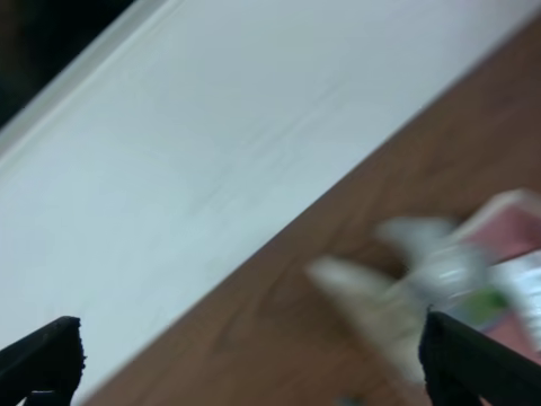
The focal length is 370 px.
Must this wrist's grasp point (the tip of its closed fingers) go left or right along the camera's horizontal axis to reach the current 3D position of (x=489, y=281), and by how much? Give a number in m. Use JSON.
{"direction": "right", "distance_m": 0.187}

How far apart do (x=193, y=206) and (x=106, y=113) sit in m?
0.174

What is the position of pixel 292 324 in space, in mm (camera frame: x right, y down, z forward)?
(28, 163, 496)

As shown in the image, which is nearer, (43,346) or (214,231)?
(43,346)

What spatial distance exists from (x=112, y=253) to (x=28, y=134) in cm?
18.9

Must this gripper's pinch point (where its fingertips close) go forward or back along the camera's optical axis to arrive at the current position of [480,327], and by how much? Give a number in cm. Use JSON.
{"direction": "forward", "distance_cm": 26.3}

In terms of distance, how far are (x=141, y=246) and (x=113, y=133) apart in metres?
0.174

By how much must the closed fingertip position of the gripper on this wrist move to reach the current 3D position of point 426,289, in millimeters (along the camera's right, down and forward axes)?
(139, 39, 222)

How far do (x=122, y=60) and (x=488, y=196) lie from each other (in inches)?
18.08

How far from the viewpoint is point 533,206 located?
0.343m

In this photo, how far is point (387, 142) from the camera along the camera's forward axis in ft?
1.985

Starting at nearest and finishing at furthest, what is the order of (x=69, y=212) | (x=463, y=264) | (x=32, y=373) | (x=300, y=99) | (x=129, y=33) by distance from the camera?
(x=32, y=373), (x=463, y=264), (x=129, y=33), (x=69, y=212), (x=300, y=99)

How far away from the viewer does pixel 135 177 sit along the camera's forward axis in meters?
0.460

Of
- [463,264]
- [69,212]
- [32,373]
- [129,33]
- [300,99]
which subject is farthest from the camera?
[300,99]

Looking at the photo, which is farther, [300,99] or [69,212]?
[300,99]

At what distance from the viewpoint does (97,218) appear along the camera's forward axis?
1.528 feet

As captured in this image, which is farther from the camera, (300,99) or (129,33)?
(300,99)

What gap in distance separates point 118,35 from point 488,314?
467 mm

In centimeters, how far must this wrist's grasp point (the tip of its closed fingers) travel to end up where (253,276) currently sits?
49.6

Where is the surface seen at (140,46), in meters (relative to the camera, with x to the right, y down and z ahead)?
(-0.144, -0.172, 0.392)

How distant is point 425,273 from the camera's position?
0.312 m

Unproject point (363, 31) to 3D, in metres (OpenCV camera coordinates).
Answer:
(0.121, -0.225, 0.488)

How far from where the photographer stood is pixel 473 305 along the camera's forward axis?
32.1cm

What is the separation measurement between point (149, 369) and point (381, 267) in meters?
0.400

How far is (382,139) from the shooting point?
60.5 centimetres

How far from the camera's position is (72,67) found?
0.394 m

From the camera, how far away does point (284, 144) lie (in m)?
0.529
